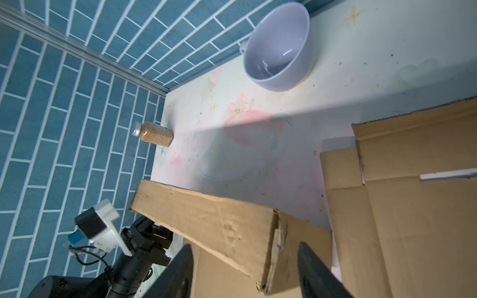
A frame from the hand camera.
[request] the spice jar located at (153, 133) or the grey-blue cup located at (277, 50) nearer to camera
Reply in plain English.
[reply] Between the spice jar located at (153, 133) and the grey-blue cup located at (277, 50), the one more in the foreground is the grey-blue cup.
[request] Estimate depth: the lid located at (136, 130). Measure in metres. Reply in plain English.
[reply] From the lens, the lid located at (136, 130) is about 0.511 metres away.
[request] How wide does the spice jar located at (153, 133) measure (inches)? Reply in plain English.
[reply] The width of the spice jar located at (153, 133) is 2.3 inches.
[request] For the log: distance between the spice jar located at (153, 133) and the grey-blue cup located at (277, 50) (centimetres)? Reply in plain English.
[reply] The grey-blue cup located at (277, 50) lies at a distance from the spice jar located at (153, 133) of about 43.1 centimetres.
